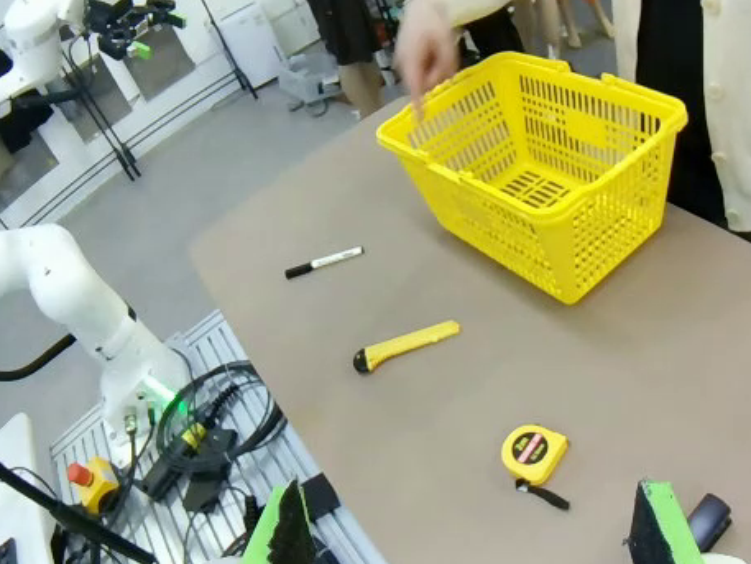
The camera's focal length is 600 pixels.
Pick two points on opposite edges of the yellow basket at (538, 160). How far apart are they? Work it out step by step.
Physical span ~ 27.6 cm
Edges: (476, 246), (583, 76)
Span in the image = sqrt((583 - 476)**2 + (246 - 76)**2) = 201 px
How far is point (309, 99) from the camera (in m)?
3.500
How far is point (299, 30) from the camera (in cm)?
420.3
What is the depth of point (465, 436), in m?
0.662
